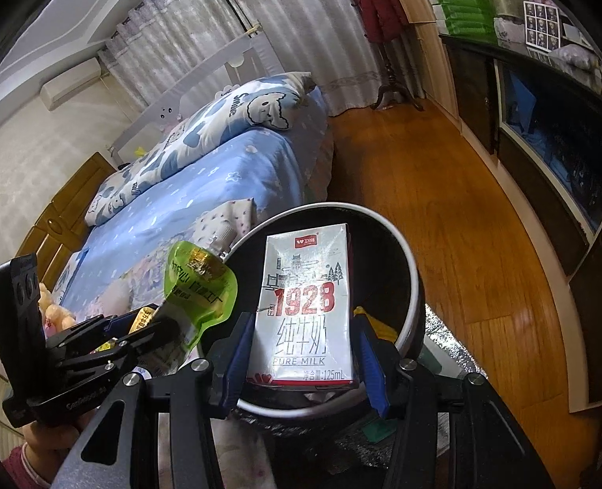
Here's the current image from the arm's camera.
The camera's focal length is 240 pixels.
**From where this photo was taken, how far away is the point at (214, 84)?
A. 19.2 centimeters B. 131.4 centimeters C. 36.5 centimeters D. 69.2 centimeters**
B. 131.4 centimeters

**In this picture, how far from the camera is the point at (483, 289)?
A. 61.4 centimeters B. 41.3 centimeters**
A. 61.4 centimeters

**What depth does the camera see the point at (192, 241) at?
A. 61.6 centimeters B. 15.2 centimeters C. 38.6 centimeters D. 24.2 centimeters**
C. 38.6 centimeters

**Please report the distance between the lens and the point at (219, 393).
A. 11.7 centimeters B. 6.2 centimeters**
B. 6.2 centimeters

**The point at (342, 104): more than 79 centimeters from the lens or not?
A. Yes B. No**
A. Yes

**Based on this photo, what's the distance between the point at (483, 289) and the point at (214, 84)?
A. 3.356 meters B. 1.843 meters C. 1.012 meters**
B. 1.843 meters

